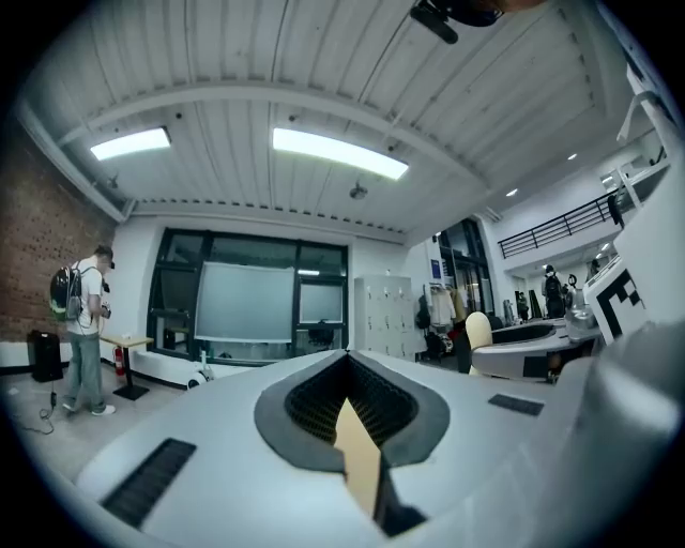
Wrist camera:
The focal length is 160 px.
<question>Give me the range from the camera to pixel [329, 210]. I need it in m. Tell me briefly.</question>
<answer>It's roughly 2.50 m from the lens.</answer>
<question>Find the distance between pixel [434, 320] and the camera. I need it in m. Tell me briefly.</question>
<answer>About 2.91 m from the camera.</answer>
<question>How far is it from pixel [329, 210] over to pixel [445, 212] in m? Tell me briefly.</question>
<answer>Somewhere around 1.90 m.</answer>
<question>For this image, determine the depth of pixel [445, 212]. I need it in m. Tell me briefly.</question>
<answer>It's 2.29 m away.</answer>
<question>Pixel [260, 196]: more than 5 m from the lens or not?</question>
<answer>no</answer>
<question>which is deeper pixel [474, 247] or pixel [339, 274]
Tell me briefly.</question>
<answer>That would be pixel [474, 247].</answer>
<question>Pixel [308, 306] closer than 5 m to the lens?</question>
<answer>yes</answer>
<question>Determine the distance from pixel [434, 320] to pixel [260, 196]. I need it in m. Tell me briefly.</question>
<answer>Around 3.73 m, point to point.</answer>
